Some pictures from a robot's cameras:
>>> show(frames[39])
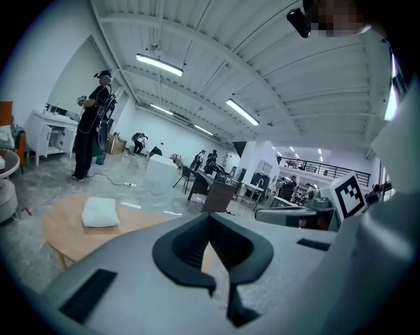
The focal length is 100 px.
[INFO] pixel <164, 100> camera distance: 3.8 m.
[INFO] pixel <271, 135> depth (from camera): 3.4 m.
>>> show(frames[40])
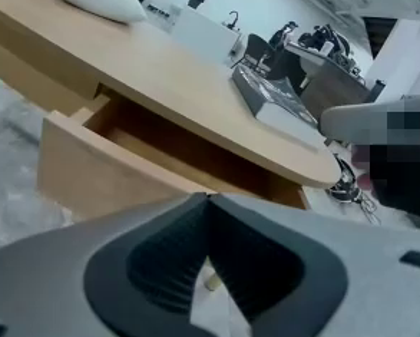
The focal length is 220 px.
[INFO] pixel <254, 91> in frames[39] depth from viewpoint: 1.9 m.
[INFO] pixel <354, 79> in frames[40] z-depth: 1.2 m.
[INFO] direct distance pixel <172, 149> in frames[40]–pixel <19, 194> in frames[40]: 0.5 m.
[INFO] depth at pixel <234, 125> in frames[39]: 4.0 m.
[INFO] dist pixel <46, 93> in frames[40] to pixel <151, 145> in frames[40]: 0.2 m.
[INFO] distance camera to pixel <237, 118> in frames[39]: 3.4 m.
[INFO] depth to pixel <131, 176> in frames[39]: 2.0 m.
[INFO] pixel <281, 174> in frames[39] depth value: 4.8 m.
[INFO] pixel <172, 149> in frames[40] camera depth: 0.4 m.
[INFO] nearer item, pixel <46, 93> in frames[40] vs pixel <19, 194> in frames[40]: Pixel <46, 93> in frames[40].
